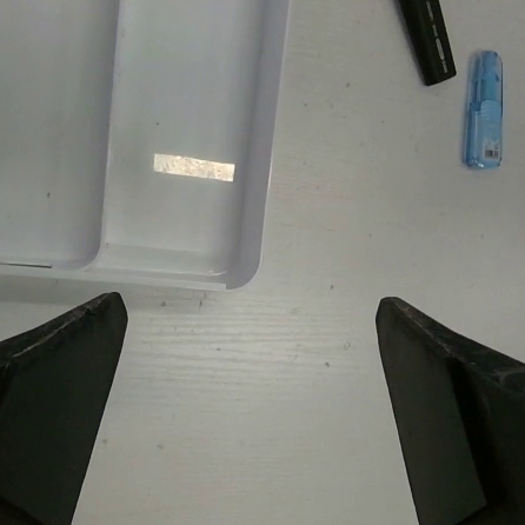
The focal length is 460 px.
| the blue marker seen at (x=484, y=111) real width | 2.4 cm. |
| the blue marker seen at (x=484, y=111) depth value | 33.3 cm. |
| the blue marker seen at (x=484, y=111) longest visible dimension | 8.5 cm. |
